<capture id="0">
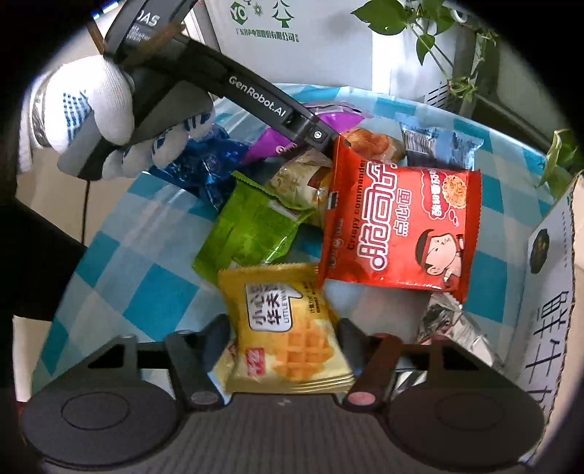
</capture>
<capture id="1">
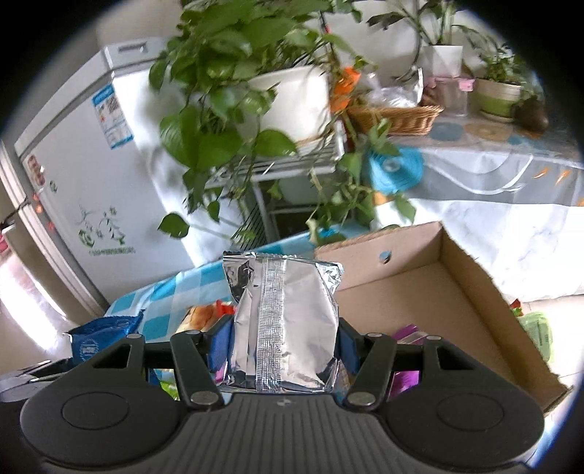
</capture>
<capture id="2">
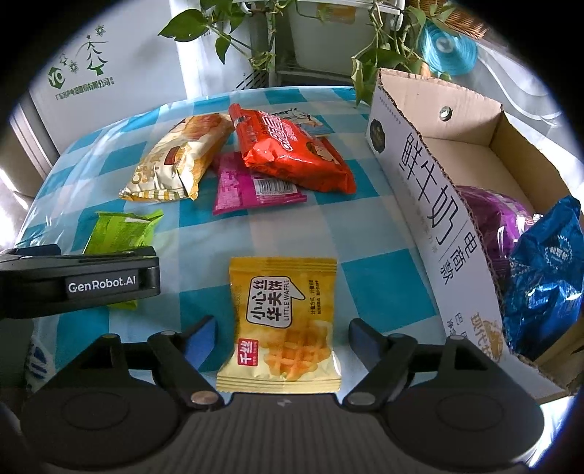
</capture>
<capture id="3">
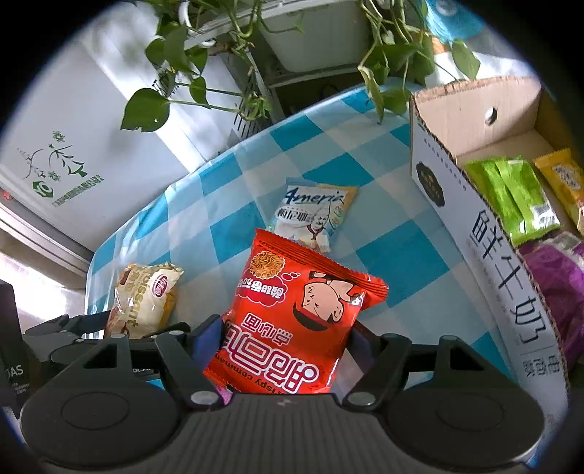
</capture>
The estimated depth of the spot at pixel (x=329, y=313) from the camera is 12.5 cm.
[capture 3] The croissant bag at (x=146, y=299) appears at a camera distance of 21.0 cm.
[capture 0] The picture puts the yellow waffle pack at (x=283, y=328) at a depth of 12.3 cm.
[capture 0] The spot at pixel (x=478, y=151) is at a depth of 24.7 cm.
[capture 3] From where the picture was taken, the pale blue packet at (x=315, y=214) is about 22.1 cm away.
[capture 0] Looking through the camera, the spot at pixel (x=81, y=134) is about 11.4 cm away.
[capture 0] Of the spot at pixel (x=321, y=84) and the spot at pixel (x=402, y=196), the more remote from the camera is the spot at pixel (x=321, y=84).
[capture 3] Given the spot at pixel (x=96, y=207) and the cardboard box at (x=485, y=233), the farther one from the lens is the spot at pixel (x=96, y=207).
